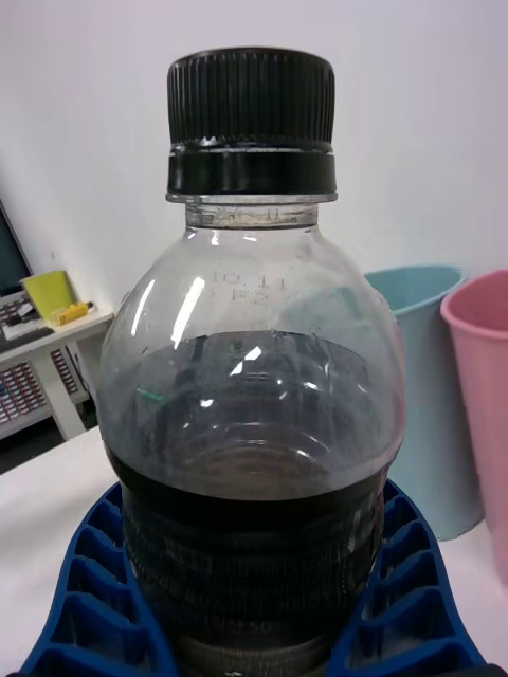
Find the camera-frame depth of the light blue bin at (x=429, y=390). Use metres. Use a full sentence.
Looking through the camera, the light blue bin at (x=429, y=390) is about 0.322 metres away.
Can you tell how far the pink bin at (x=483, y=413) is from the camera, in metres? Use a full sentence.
From the lens, the pink bin at (x=483, y=413) is about 0.257 metres away.
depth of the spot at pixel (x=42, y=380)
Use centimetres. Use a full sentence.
From the viewpoint of this photo, the spot at pixel (x=42, y=380) is 159.6 centimetres away.
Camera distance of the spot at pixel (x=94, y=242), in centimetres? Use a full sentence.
From where the picture was taken, the spot at pixel (x=94, y=242) is about 142.3 centimetres away.
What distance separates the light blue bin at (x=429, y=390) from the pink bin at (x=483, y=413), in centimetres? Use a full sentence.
The vector from the light blue bin at (x=429, y=390) to the pink bin at (x=483, y=413) has a length of 6.6 centimetres.
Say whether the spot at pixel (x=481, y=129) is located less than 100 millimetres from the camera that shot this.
No.
